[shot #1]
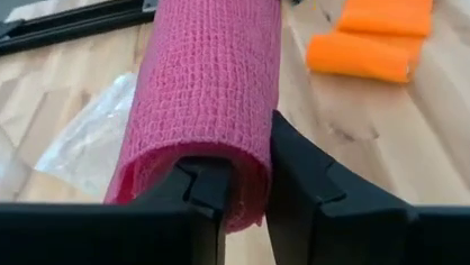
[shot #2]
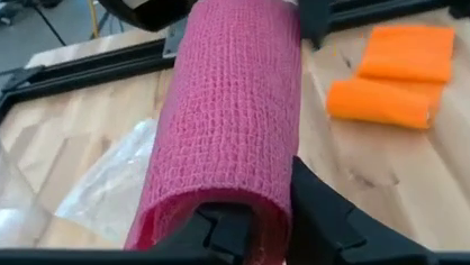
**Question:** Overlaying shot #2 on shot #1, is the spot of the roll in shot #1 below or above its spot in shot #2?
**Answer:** above

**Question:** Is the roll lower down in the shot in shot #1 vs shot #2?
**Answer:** no

